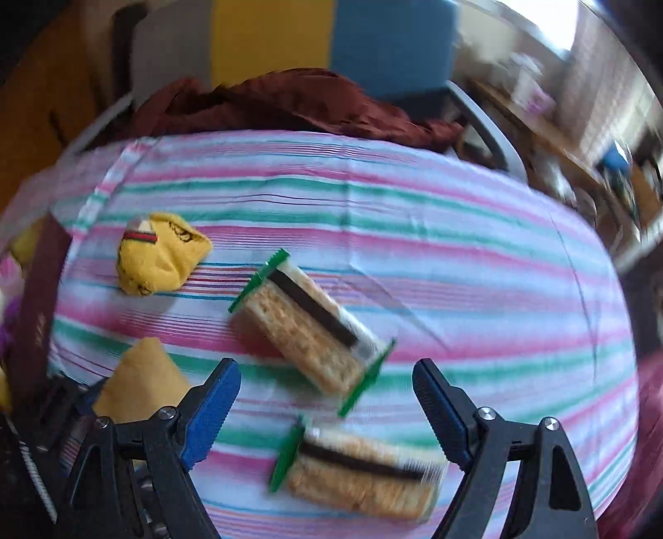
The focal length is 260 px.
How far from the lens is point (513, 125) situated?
1.584 feet

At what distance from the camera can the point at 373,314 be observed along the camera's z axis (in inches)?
7.38

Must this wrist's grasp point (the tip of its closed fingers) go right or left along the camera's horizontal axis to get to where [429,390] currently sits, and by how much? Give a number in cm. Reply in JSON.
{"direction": "right", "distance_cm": 4.0}

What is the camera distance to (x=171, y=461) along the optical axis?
4.8 centimetres

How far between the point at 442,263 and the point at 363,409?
0.469ft

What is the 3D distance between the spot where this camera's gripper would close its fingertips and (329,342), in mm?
27

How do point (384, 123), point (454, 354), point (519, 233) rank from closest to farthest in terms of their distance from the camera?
point (454, 354) < point (519, 233) < point (384, 123)

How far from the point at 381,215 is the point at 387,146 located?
0.133 meters

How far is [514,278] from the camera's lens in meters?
0.212

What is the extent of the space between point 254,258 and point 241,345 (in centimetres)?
7.1

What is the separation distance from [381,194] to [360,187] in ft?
0.075

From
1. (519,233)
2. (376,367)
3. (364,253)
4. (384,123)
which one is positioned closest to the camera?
(376,367)

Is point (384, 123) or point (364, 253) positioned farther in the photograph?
point (384, 123)

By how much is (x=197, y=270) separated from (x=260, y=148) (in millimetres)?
176

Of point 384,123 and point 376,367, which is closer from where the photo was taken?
point 376,367

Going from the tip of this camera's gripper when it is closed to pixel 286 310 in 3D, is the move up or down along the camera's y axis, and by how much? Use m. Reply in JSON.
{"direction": "up", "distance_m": 0.023}

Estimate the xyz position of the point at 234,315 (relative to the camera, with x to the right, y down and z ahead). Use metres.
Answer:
(-0.067, 0.019, 0.179)

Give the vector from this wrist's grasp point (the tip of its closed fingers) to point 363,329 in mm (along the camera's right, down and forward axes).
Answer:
(23, -11, 31)

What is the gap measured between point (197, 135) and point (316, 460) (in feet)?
1.340

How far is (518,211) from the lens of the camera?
0.264m

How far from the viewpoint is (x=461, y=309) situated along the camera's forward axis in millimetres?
194

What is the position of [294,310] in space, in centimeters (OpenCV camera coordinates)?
(-2.0, 1.4, 16.3)

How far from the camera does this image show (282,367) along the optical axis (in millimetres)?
165

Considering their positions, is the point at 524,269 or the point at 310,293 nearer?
the point at 310,293

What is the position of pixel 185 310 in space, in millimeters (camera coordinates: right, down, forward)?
(-109, 16, 176)

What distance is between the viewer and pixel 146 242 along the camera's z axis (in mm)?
148

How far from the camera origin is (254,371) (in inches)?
6.38
